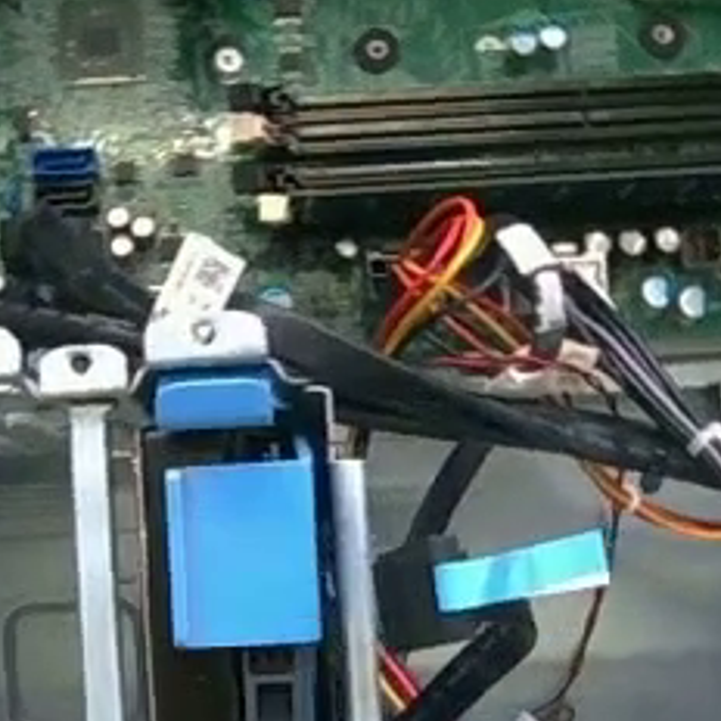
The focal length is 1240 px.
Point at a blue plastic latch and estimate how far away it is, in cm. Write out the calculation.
Location: (240, 517)
Opposite edges: (238, 464), (248, 644)
Size in pixels = √((248 - 238)² + (644 - 464)²) = 180 px
Real size ≈ 2.6 cm
Distance = focal length · real size / size in pixels = 1240 · 2.6 / 180 = 17.9 cm
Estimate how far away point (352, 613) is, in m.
0.186
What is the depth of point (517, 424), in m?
0.264
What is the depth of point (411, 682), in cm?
25.4
